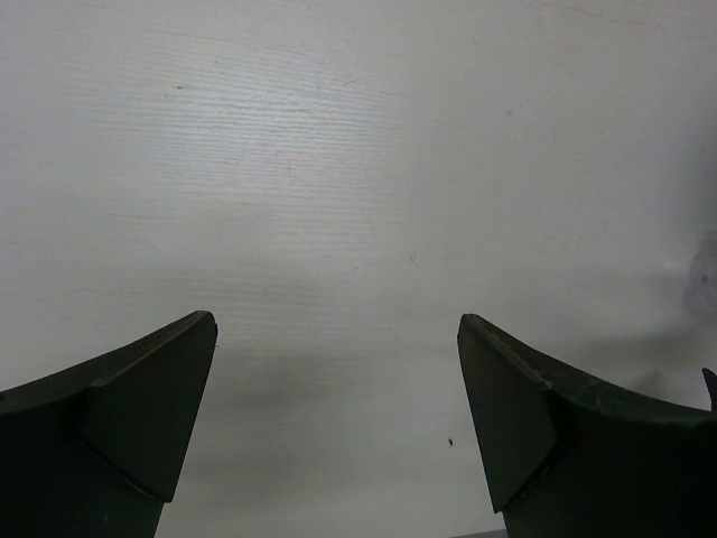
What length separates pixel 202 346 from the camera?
0.14m

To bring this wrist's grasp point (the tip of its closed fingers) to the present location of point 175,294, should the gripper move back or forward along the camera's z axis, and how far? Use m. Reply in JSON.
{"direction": "forward", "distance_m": 0.104}

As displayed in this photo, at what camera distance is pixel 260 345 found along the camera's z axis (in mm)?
269

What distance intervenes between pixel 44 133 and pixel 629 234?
394 mm

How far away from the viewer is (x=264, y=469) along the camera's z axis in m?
0.28

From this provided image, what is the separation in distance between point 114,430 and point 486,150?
0.28 m

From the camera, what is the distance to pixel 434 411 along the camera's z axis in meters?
0.30

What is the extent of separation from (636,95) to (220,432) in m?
0.38

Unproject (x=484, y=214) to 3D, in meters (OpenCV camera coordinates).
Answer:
(0.093, -0.040, 0.302)

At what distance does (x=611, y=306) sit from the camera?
1.107ft

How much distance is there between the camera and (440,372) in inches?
11.93

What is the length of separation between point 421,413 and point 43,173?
26.9cm

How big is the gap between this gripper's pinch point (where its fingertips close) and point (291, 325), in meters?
0.13

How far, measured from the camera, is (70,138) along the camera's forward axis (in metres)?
0.23

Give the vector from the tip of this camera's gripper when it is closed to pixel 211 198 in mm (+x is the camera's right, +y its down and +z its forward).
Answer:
(-75, -60, 105)

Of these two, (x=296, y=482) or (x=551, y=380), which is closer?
(x=551, y=380)

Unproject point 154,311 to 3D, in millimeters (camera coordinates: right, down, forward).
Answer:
(-113, 22, 252)

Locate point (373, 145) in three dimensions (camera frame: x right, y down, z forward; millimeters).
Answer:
(15, -81, 278)

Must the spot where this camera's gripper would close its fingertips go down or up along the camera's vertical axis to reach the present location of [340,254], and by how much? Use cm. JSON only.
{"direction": "up", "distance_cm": 2.8}

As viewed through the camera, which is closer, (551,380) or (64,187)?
(551,380)

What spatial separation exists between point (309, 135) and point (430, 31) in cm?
10.6

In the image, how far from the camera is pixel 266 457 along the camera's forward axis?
27.6 centimetres

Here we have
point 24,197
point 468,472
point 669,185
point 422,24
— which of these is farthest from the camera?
point 669,185

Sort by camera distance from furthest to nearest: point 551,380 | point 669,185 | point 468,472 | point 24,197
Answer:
point 669,185, point 468,472, point 24,197, point 551,380

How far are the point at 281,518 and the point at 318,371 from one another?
0.10m

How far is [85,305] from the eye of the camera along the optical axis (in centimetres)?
24.2
